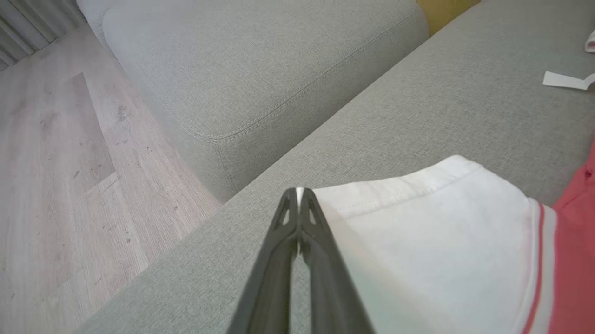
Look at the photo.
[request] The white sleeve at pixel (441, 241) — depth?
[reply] approx. 14.9cm
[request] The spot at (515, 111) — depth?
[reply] approx. 20.3cm
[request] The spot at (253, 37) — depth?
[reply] approx. 42.2cm
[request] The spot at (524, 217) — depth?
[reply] approx. 14.6cm
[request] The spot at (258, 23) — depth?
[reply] approx. 45.0cm
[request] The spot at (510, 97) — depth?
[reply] approx. 21.5cm
